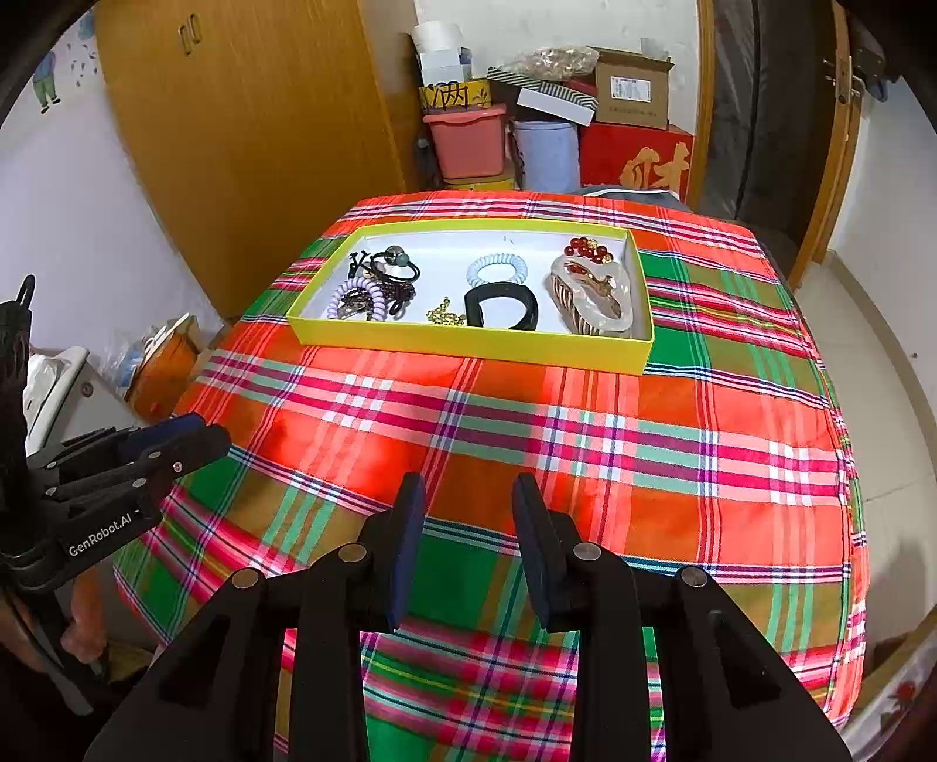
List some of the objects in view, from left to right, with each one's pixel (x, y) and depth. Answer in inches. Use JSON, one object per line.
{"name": "purple coil hair tie", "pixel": [378, 311], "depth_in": 10.8}
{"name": "gold chain", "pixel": [440, 315], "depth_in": 11.1}
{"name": "pink plastic bin", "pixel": [470, 143], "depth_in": 31.6}
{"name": "black wristband", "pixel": [473, 299], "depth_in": 10.4}
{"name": "light blue coil hair tie", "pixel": [520, 266], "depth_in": 11.7}
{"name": "white hair claw clip", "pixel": [596, 297], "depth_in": 8.9}
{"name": "red box", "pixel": [630, 156], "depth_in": 34.1}

